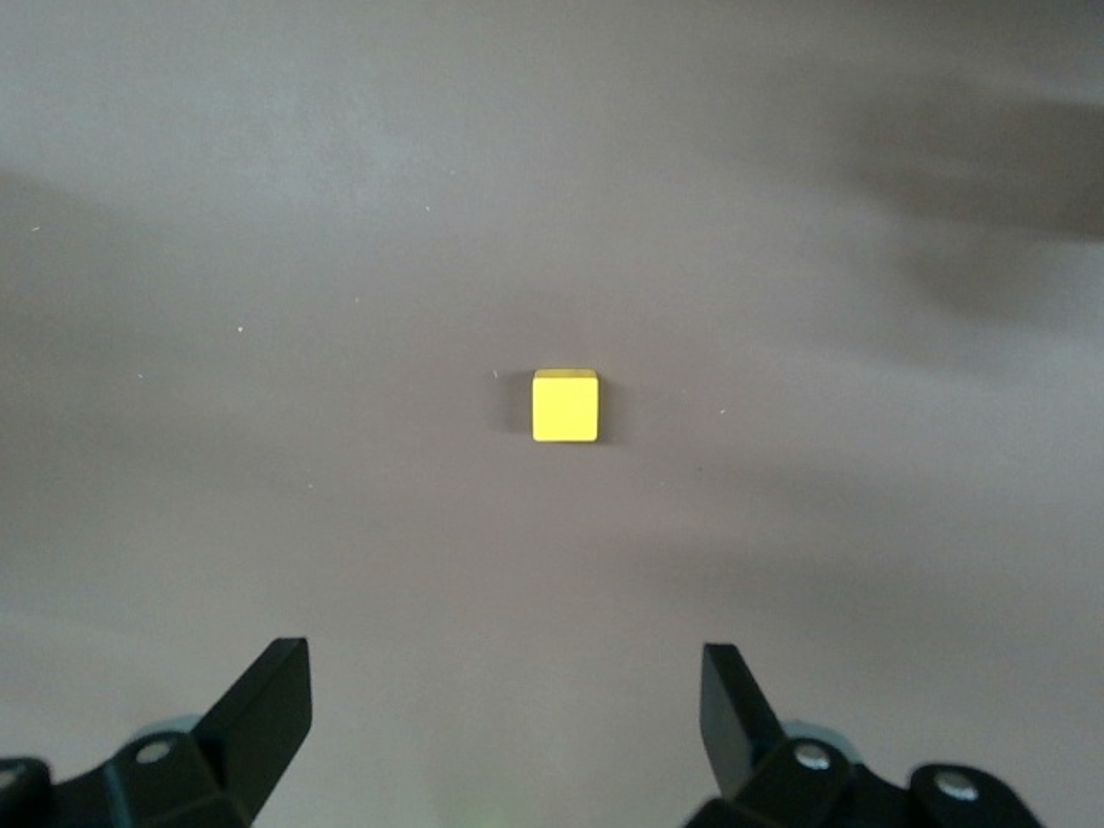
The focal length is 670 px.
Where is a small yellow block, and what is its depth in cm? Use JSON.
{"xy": [564, 392], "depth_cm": 51.2}
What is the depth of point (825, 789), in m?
0.097
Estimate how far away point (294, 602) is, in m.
0.619
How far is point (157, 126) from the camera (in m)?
0.529
